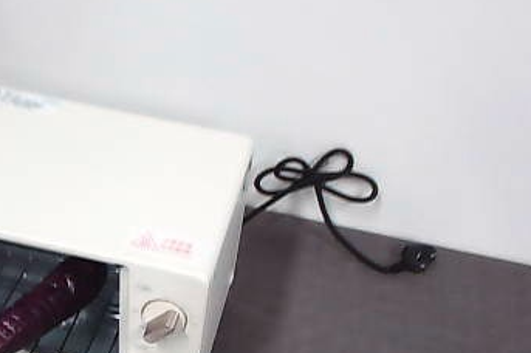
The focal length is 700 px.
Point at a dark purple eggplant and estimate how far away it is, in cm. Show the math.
Location: (34, 311)
Endpoints: (12, 303), (41, 337)
Size in the image = √((41 - 12)² + (337 - 303)²) = 45 px
Real size ≈ 3.9 cm
Distance from the camera = focal length × real size / size in the image = 700 × 3.9 / 45 = 60.7 cm
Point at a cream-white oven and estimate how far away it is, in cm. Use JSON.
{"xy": [41, 152], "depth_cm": 61.6}
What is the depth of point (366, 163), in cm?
84.2
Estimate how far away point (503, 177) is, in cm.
80.9
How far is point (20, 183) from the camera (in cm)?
58.0
